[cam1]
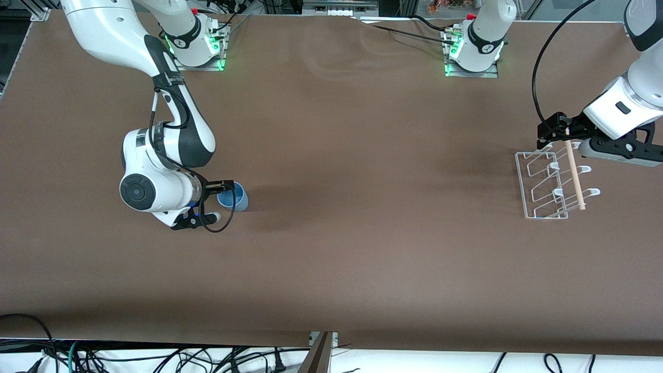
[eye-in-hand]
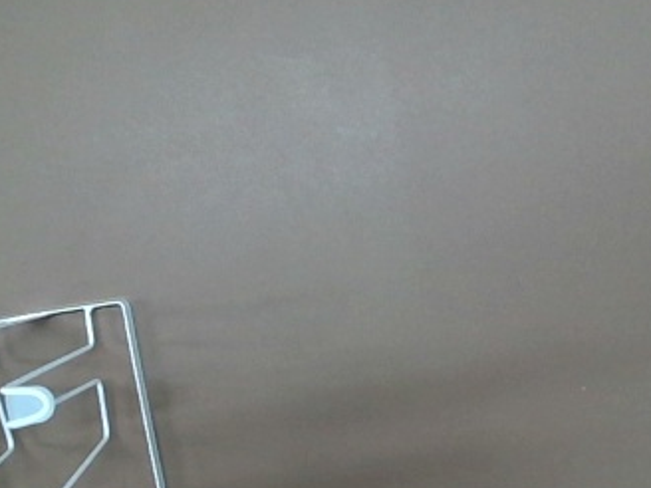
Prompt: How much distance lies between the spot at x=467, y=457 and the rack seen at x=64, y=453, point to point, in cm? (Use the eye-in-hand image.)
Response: 28.5cm.

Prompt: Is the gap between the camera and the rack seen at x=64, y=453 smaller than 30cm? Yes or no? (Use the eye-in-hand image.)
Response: No.

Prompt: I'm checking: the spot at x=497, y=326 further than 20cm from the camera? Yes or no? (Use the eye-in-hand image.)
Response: Yes.

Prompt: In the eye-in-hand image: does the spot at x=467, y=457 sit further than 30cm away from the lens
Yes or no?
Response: Yes.

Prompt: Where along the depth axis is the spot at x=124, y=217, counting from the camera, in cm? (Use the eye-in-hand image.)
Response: 53.1cm.

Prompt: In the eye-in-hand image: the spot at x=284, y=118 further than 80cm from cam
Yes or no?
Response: No.

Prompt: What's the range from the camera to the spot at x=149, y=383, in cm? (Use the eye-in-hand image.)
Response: 53.4cm.

